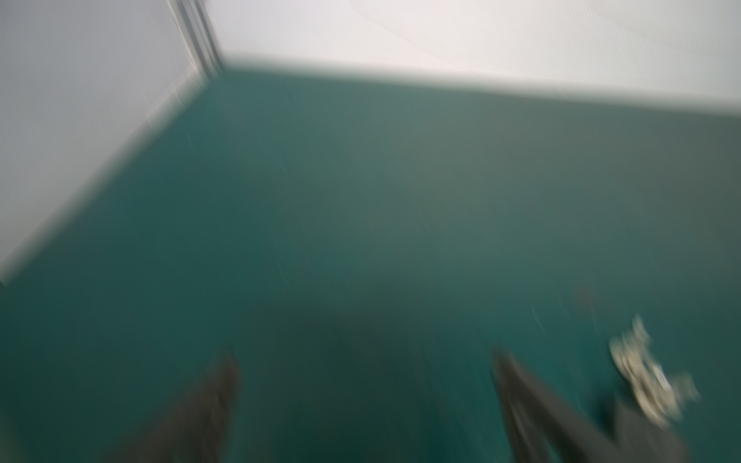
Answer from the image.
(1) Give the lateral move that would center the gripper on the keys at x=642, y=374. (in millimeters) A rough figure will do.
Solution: 162 right
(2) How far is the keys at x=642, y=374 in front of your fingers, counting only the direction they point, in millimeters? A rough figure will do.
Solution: 34
